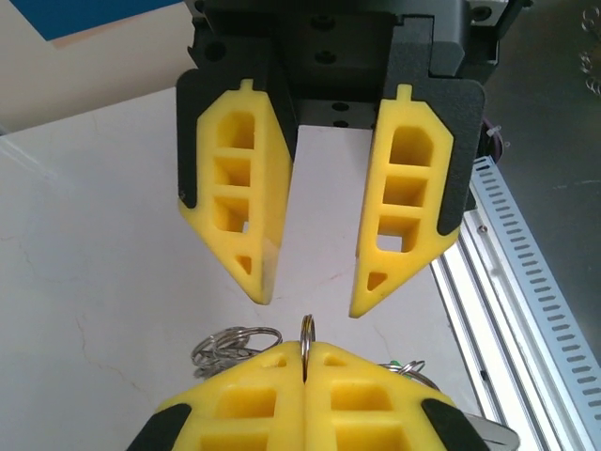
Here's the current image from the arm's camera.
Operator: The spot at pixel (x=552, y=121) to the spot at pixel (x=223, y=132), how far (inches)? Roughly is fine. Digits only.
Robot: 22
